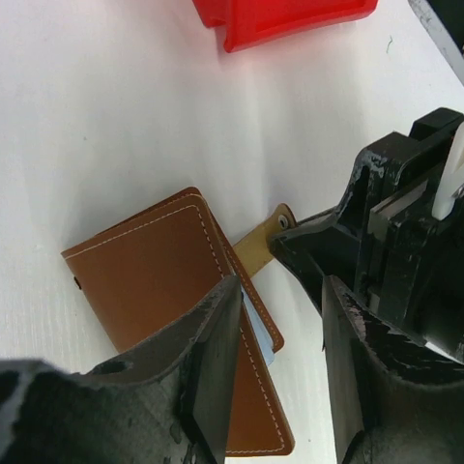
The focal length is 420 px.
Which side of the wallet @ [147, 268] is its far side from the gripper, right or left, as the camera sees it?

left

Is the gripper's horizontal pixel coordinate larger or smaller than the wallet @ [147, 268]'s, when x is measured from the left edge of the camera image?

larger

